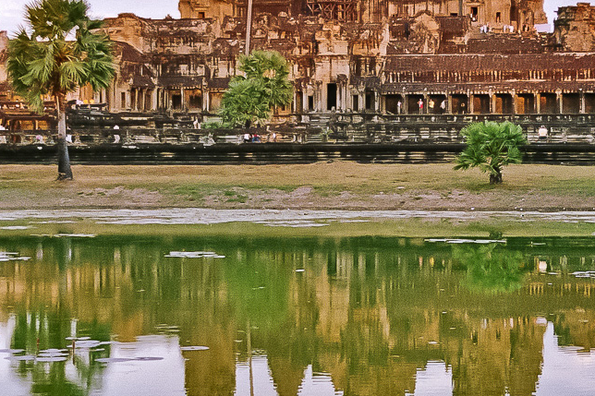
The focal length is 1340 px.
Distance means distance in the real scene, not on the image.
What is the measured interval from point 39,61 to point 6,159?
10735 millimetres

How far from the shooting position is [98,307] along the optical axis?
20203 mm

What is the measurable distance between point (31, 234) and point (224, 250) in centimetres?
714

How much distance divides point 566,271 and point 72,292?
29.3ft

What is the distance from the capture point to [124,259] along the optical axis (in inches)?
1067

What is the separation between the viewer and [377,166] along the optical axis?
2134 inches

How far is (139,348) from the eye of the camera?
16560mm

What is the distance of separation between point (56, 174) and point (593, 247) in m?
29.0

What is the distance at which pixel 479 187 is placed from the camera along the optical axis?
4592 centimetres

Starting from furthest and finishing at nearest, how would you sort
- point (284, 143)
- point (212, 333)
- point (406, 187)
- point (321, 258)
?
point (284, 143) → point (406, 187) → point (321, 258) → point (212, 333)

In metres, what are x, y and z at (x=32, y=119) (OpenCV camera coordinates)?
(-15.75, -4.70, 81.07)

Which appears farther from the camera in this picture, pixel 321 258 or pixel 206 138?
pixel 206 138

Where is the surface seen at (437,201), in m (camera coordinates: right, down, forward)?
(4.62, 0.13, 44.02)

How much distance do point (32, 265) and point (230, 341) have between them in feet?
33.4

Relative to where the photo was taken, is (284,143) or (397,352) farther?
(284,143)

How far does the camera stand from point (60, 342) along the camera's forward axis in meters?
17.1

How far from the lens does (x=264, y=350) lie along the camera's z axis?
16214 mm

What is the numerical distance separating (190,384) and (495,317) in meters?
6.07

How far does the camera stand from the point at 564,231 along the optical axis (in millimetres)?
34123

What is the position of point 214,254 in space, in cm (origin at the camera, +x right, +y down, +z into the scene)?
(-172, 117, 2813)

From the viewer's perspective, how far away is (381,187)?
46823 mm

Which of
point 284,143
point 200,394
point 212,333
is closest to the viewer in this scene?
point 200,394

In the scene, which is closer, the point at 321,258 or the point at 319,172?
the point at 321,258
